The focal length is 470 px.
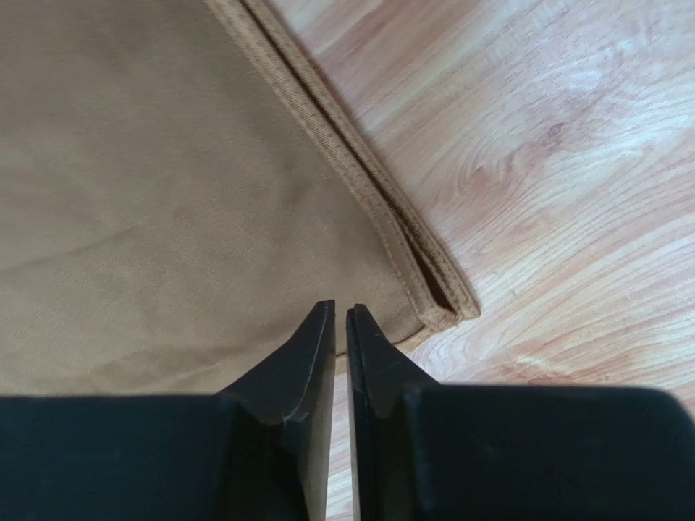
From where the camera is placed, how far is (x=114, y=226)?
0.579ft

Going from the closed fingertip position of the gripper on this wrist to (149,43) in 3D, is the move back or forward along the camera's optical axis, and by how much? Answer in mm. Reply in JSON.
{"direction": "back", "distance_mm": 18}

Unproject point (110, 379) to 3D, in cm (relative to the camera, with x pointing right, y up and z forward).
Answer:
(-12.0, -6.0, 23.3)

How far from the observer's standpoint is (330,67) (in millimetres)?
126

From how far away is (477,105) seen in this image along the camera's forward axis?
0.413 ft

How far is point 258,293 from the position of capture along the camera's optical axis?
0.183 meters

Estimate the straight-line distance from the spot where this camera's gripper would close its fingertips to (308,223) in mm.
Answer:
33

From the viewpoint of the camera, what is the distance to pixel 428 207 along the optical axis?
14.7 centimetres

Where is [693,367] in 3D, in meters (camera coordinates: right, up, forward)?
(0.125, -0.039, 0.168)

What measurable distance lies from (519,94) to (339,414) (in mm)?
160

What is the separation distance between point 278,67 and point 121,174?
7.3 centimetres

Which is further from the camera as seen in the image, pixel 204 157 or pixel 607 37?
pixel 204 157

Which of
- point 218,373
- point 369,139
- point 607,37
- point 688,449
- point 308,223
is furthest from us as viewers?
point 218,373

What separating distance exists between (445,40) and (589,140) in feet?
0.157

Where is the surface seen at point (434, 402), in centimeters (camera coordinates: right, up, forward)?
(0.6, -1.0, 3.4)

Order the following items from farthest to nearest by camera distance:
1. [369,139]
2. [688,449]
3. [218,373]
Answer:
[218,373]
[369,139]
[688,449]

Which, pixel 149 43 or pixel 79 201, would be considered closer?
pixel 149 43

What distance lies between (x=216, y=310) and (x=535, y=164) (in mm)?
132

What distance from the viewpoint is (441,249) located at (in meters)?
0.155

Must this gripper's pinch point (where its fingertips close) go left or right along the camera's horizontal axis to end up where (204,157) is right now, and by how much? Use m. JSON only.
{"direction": "left", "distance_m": 0.044}

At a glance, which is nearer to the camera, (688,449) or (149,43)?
(688,449)

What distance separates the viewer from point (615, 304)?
15.7cm

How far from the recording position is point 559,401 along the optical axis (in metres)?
0.034

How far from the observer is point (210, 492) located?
3.3 centimetres

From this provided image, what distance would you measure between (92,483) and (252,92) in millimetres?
125

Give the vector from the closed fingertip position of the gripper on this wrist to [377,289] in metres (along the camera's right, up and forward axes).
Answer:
(0.014, 0.006, 0.022)
